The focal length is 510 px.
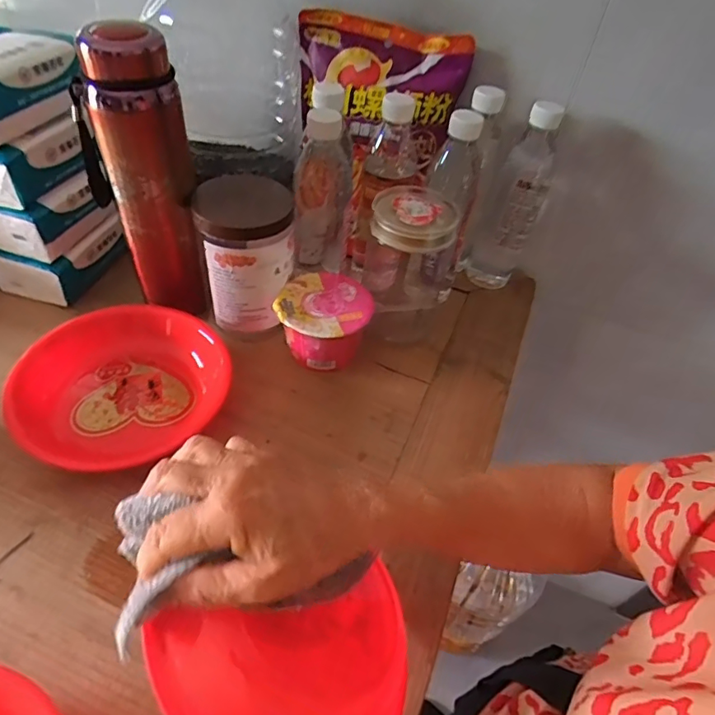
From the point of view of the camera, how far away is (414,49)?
1.833ft

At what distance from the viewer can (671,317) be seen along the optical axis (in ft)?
2.207

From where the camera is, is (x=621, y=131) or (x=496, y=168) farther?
(x=496, y=168)

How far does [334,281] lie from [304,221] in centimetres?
7.9

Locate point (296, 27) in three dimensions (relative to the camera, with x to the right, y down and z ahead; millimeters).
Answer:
(-68, -363, 561)

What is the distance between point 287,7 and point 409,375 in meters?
0.418

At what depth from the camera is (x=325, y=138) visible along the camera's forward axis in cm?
46.9

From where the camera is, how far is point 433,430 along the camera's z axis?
0.509 meters

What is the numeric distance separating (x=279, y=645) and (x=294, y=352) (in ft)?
1.008

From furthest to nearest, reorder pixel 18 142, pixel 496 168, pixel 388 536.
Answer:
pixel 496 168 > pixel 18 142 > pixel 388 536

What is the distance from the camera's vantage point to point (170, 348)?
20.91 inches

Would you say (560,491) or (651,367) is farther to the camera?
(651,367)

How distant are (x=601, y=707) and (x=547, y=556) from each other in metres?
0.082

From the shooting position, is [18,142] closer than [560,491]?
No

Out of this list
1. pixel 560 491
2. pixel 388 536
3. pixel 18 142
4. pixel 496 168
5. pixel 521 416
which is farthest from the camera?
pixel 521 416

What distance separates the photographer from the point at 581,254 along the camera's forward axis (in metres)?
0.632

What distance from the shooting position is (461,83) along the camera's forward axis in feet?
1.966

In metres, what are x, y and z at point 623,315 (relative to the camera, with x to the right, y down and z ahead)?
(0.368, -0.059, 0.703)

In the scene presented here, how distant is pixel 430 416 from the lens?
0.522m

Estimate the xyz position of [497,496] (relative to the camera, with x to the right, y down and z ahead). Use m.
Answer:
(0.086, 0.085, 0.313)

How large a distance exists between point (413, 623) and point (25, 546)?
31.1 cm

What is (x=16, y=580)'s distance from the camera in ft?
1.265

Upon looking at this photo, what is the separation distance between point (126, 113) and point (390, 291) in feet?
1.098
